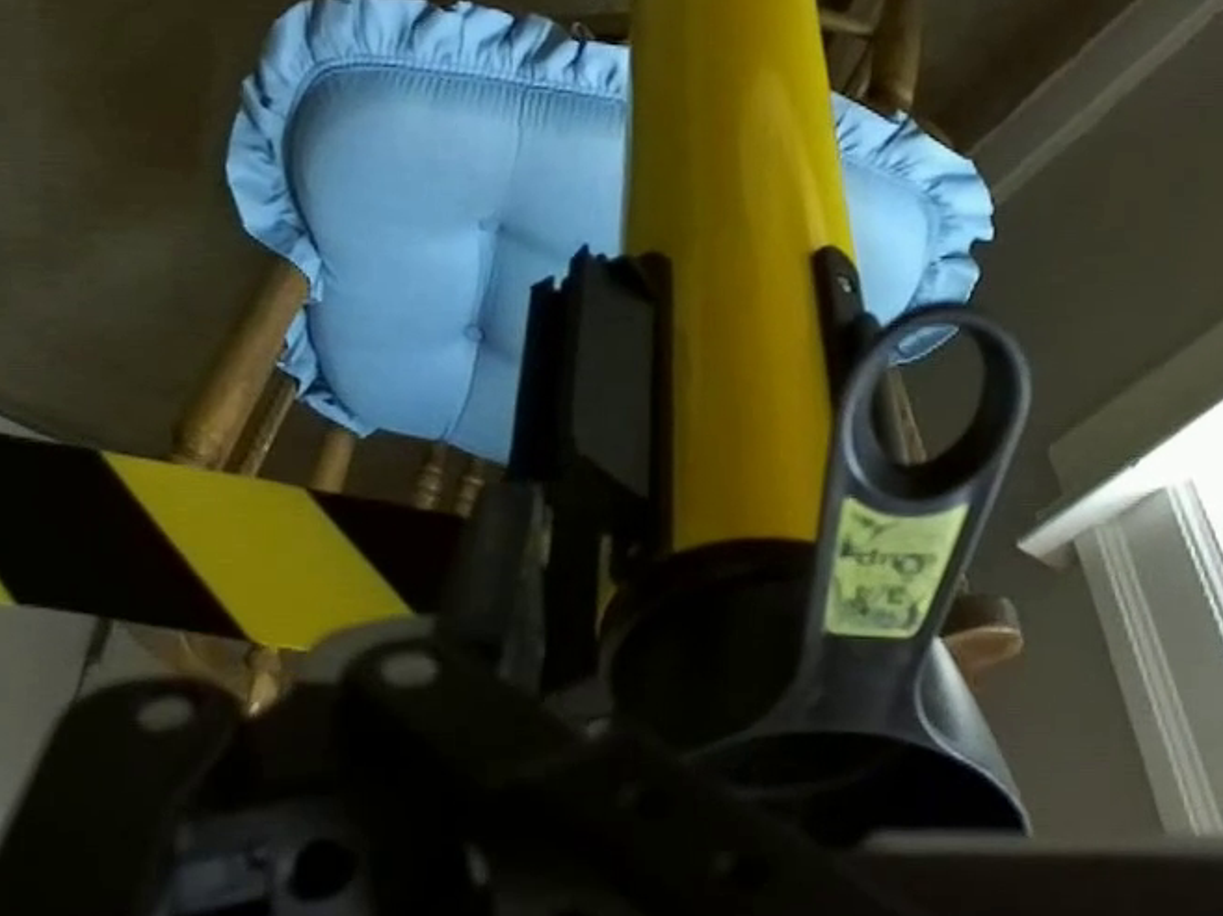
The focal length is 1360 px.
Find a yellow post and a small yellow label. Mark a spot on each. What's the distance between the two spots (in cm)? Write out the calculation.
Yellow post: at (736, 210), depth ~ 33.2 cm
Small yellow label: at (894, 554), depth ~ 19.2 cm
Difference across the image ~ 6.9 cm
Depth difference = 33.2 - 19.2 = 14.0 cm
Total distance = sqrt(difference across the image**2 + depth difference**2) = sqrt(6.9**2 + 14.0**2) = 15.6 cm
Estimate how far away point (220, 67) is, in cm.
132.2
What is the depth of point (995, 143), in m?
1.371
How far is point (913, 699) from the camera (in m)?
0.213
